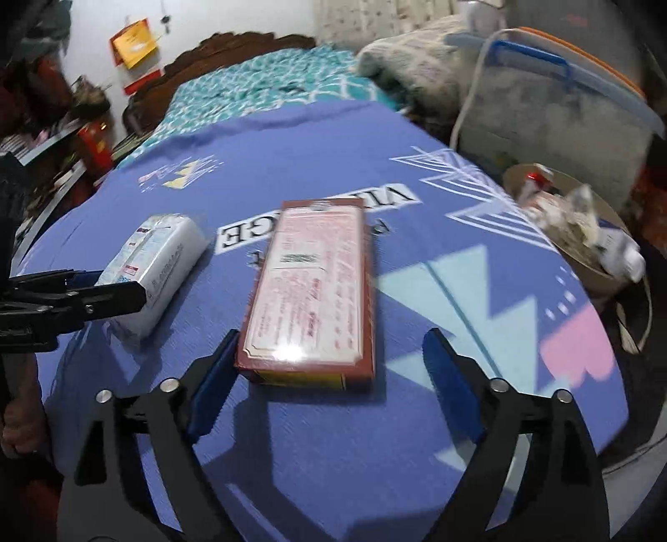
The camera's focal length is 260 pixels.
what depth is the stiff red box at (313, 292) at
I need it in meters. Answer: Estimated at 0.114 meters.
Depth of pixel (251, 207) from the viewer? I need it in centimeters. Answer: About 21.0 centimeters.
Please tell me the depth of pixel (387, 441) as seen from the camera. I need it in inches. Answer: Its depth is about 3.3 inches.
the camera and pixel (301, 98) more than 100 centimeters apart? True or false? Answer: false
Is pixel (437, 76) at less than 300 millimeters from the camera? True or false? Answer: false
